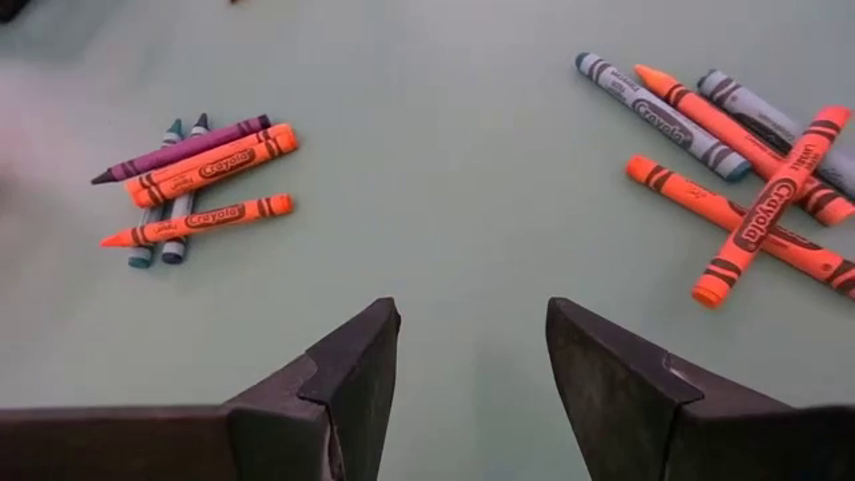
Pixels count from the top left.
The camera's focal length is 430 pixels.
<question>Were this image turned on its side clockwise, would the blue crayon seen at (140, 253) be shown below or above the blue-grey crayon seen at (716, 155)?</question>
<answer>above</answer>
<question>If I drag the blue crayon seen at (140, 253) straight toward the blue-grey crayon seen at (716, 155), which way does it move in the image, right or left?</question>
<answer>right</answer>
